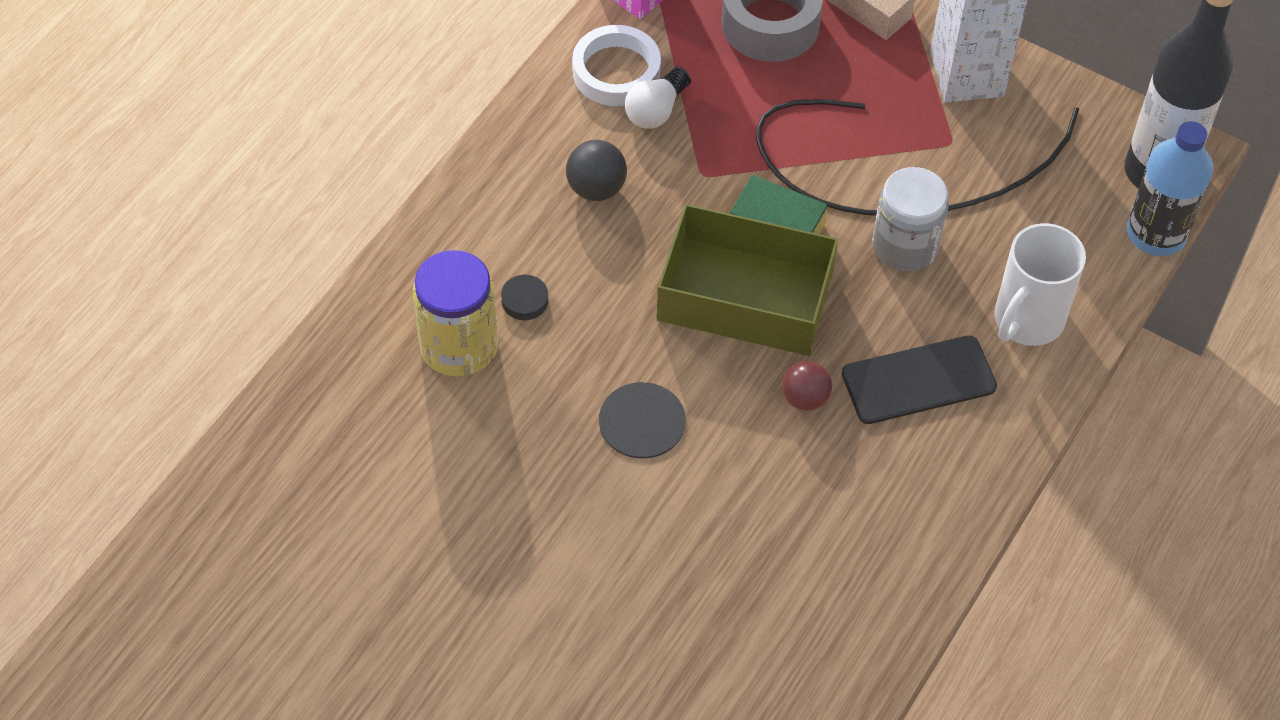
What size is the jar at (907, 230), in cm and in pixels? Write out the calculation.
True span ~ 11.2 cm
Endpoints: (900, 269), (920, 168)
Span in the image = sqrt((920 - 900)**2 + (269 - 168)**2) = 103 px
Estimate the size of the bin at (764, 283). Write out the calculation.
True span ~ 17.4 cm
Endpoints: (666, 260), (825, 297)
Span in the image = sqrt((825 - 666)**2 + (297 - 260)**2) = 163 px
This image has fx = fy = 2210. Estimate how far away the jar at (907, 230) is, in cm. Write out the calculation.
Distance from the camera = focal length * true span / span in the image = 2210 * 11.2 / 103 = 240.3 cm
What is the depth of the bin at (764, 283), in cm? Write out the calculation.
Distance from the camera = focal length * true span / span in the image = 2210 * 17.4 / 163 = 235.9 cm
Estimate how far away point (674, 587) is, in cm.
216.6
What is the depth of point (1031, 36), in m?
2.98
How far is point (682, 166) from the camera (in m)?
2.45
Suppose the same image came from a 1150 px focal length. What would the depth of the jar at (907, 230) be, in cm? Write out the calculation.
Distance from the camera = focal length * true span / span in the image = 1150 * 11.2 / 103 = 125.0 cm
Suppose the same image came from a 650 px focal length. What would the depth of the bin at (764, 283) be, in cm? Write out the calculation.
Distance from the camera = focal length * true span / span in the image = 650 * 17.4 / 163 = 69.4 cm
